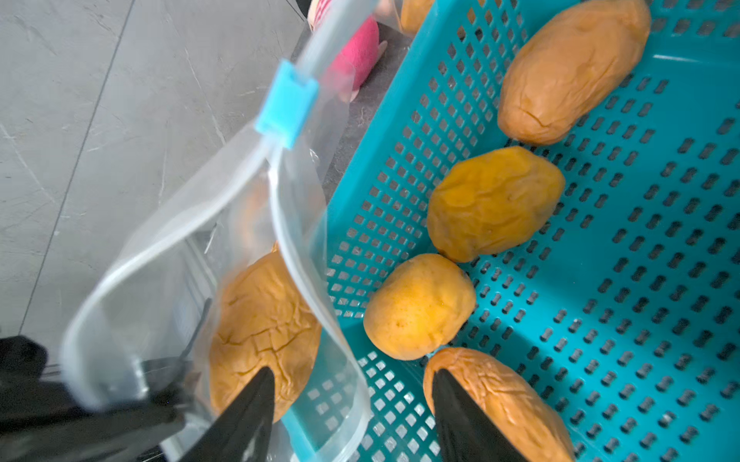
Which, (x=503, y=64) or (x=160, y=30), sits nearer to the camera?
(x=503, y=64)

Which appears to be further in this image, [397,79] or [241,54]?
[241,54]

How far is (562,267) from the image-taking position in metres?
0.18

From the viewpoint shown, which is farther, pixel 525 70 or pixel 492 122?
pixel 492 122

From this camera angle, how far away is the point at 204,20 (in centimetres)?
38.7

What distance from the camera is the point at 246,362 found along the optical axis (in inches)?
3.95

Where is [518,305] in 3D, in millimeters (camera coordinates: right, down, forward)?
(120, 51, 191)

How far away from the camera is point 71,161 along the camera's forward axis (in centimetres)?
36.5

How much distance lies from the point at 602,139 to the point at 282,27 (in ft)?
1.62

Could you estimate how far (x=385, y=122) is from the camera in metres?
0.16

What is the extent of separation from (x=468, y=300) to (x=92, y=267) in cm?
58.7

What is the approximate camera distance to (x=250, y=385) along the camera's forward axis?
0.243 feet

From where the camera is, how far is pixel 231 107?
0.46 metres

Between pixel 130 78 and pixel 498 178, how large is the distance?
48.7 cm

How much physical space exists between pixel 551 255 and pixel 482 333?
0.07 m

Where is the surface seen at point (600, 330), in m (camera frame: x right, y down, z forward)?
(0.156, 0.059, 0.165)

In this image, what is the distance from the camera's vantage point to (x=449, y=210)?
0.586 feet

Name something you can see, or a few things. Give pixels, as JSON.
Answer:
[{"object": "blue slider", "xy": [286, 102]}]
